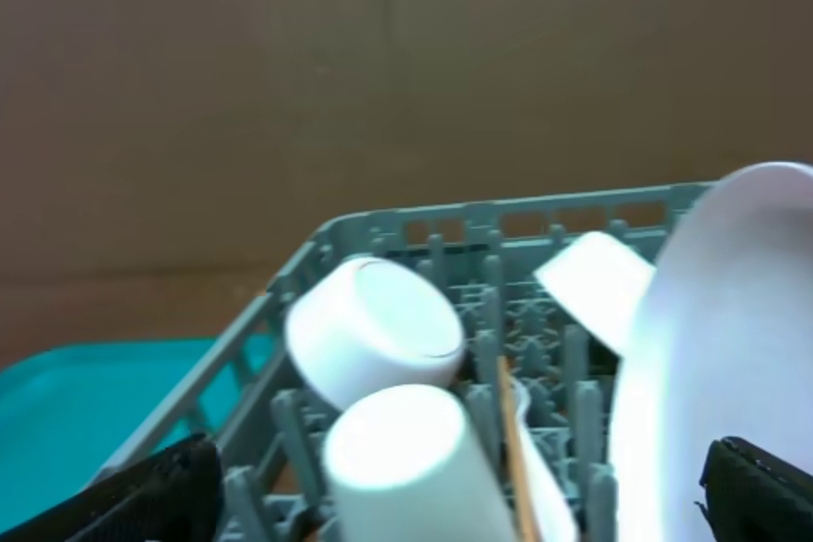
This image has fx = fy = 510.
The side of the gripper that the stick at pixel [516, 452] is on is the right.
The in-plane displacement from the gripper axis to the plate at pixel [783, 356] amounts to 12.3 cm to the right and 3.9 cm down.
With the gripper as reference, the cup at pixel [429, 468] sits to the left.
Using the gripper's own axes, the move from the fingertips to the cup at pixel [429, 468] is 1.2 cm to the left, 6.2 cm down and 6.0 cm forward.
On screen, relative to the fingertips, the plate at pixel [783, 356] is higher.
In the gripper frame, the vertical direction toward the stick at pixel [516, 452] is down.
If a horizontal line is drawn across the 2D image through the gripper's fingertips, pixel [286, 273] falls above it.
